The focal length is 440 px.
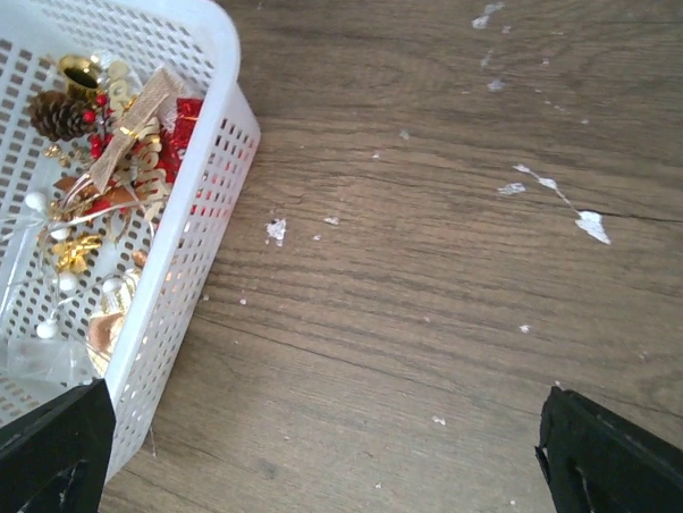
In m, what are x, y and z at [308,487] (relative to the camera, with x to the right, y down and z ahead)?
(-0.023, 0.160, 0.305)

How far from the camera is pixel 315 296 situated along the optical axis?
311 millimetres

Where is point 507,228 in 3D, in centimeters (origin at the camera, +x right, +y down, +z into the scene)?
(10.2, -1.7, 27.3)

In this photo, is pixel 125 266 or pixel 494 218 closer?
pixel 494 218

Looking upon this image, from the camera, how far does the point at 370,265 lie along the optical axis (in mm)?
299

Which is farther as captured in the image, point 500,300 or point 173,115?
point 173,115

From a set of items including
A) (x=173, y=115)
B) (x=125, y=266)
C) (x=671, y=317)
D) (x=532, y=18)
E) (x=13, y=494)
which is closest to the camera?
(x=13, y=494)

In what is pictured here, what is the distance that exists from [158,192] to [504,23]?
26.5cm

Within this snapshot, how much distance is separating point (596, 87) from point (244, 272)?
0.259 metres

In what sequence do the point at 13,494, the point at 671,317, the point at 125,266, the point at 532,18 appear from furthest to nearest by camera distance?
the point at 125,266
the point at 532,18
the point at 671,317
the point at 13,494

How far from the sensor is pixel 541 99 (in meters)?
0.271

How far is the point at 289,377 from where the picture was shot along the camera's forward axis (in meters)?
0.314

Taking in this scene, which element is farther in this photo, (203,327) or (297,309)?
(203,327)

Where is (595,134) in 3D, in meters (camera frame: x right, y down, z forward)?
(0.149, -0.072, 0.260)

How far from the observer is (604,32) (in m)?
0.262

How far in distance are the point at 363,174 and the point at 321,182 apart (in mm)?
31

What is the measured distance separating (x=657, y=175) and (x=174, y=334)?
0.319 m

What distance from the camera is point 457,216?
0.928 ft

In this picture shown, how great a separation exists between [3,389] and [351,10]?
0.413 metres

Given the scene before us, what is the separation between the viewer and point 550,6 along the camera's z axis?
0.272 meters

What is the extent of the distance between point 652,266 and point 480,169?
0.362 feet

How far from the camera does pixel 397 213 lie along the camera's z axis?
0.295 m

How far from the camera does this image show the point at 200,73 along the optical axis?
291 millimetres
